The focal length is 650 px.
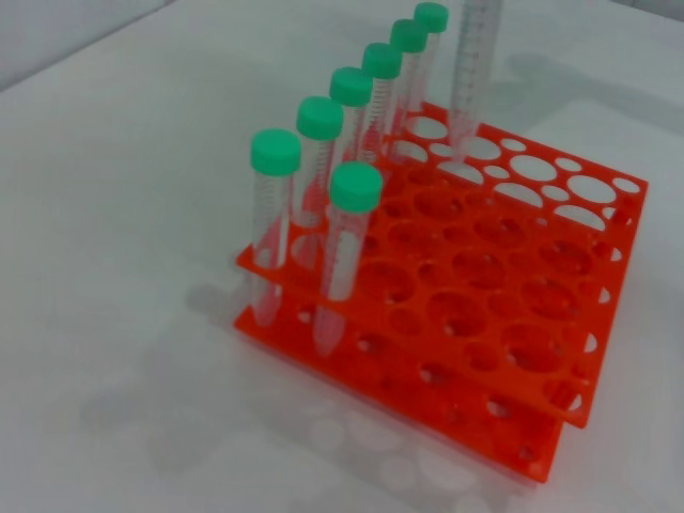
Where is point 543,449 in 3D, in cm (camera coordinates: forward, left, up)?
(30.2, -9.6, -8.8)

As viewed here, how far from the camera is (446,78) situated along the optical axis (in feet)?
1.941

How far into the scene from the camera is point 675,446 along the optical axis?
329 mm

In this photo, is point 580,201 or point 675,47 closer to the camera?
point 580,201

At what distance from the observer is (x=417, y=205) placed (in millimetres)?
369

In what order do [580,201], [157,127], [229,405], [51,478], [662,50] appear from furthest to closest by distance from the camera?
[662,50]
[157,127]
[580,201]
[229,405]
[51,478]

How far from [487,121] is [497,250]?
0.242 meters

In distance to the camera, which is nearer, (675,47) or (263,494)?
(263,494)

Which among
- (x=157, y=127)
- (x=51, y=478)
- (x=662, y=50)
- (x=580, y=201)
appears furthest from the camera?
(x=662, y=50)

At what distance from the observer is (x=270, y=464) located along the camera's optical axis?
0.945 ft

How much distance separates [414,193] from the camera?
1.204ft

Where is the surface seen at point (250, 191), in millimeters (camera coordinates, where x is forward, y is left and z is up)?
(424, 55, 44)

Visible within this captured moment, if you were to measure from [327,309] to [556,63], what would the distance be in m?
0.467

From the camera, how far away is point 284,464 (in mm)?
289

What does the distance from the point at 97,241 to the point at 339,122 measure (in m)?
0.168

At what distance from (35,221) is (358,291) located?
0.653 feet

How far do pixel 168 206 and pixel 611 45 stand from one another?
0.533m

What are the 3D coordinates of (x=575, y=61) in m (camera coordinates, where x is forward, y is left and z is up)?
(0.655, -0.239, 0.198)

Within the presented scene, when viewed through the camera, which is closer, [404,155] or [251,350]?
[251,350]

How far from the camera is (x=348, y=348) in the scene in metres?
0.330

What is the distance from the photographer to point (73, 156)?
42.2 cm

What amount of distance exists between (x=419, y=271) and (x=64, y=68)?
0.338 meters

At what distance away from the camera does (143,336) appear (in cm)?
32.7
